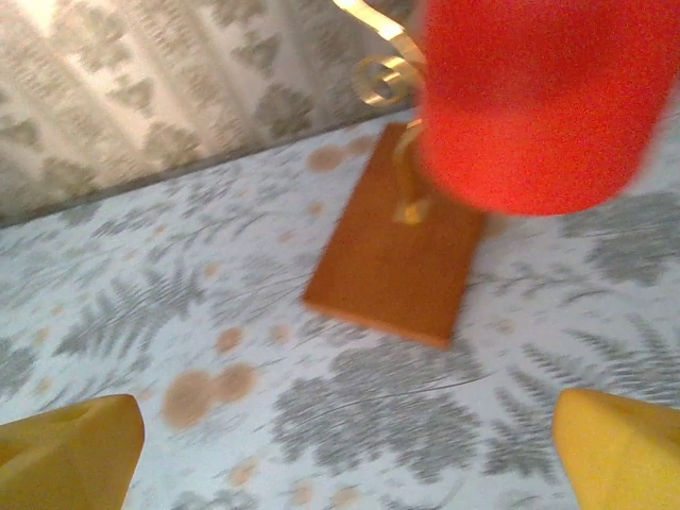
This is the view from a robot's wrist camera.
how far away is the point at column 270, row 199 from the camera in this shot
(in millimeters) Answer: 432 mm.
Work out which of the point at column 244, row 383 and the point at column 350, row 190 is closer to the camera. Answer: The point at column 244, row 383.
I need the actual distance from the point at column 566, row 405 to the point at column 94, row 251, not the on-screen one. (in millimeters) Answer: 494 mm.
